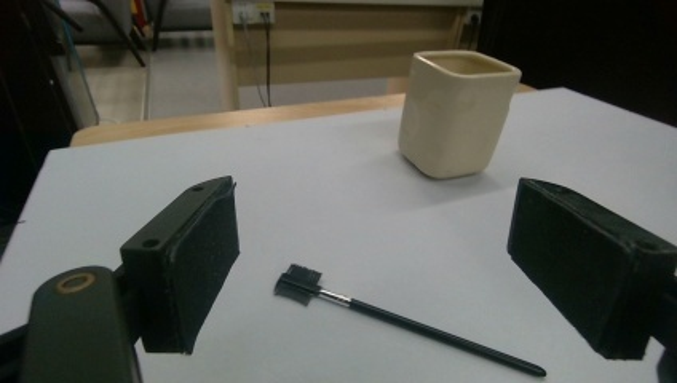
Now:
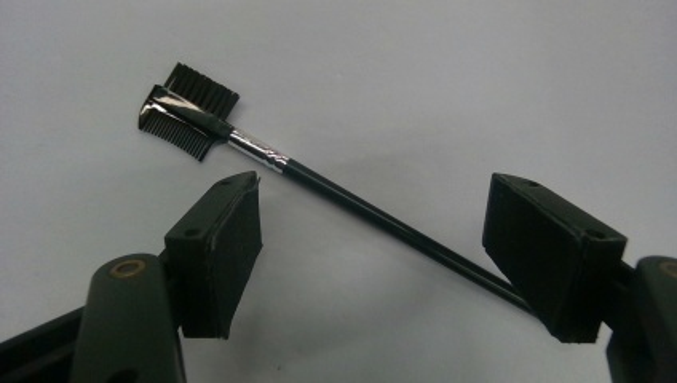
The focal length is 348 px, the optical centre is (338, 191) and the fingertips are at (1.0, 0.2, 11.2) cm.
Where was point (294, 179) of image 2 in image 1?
[356, 309]
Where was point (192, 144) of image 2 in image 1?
[301, 298]
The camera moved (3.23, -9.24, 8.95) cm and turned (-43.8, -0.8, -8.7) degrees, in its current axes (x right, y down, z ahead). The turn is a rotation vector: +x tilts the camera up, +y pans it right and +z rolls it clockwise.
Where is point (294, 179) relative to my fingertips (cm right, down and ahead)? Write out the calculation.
In image 1: (356, 309)
Lens distortion: small
With the camera's turn undone = (356, 309) rotated by (43.8, 0.8, 8.7) degrees = (365, 31)
Shift in y = 31 − 179 = -148 px
Pixels from centre = 31 − 191 = -160 px
Depth = (focal length × move down − pixels from centre × move ahead) ÷ shift = (348 × (-9.24) − (-160) × 8.95) ÷ (-148) = (-3215.52 − (-1432)) ÷ (-148) = -1783.52 ÷ (-148) = 12.1 cm
Right of the camera = (x − centre x) × depth ÷ focal length = (294 − 338) × 12.1 ÷ 348 = -1.5 cm
Down from the camera = (y − centre y) × depth ÷ focal length = (179 − 191) × 12.1 ÷ 348 = -0.4 cm
Offset = (right, down, depth) − fingertips = (-1.5, -0.4, 12.1) − (1.0, 0.2, 11.2) = (-2.5, -0.6, 0.9) cm
Between the fingers? maybe
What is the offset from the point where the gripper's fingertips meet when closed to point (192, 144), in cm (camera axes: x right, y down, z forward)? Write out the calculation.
In image 1: (301, 298)
Lens distortion: small
With the camera's turn undone = (301, 298) rotated by (43.8, 0.8, 8.7) degrees = (309, 10)
Shift in y = 10 − 144 = -134 px
Pixels from centre = 10 − 191 = -181 px
Depth = (focal length × move down − pixels from centre × move ahead) ÷ shift = (348 × (-9.24) − (-181) × 8.95) ÷ (-134) = (-3215.52 − (-1619.95)) ÷ (-134) = -1595.57 ÷ (-134) = 11.9 cm
Right of the camera = (x − centre x) × depth ÷ focal length = (192 − 338) × 11.9 ÷ 348 = -5.0 cm
Down from the camera = (y − centre y) × depth ÷ focal length = (144 − 191) × 11.9 ÷ 348 = -1.6 cm
Offset = (right, down, depth) − fingertips = (-5.0, -1.6, 11.9) − (1.0, 0.2, 11.2) = (-6.0, -1.8, 0.7) cm
Between the fingers? no
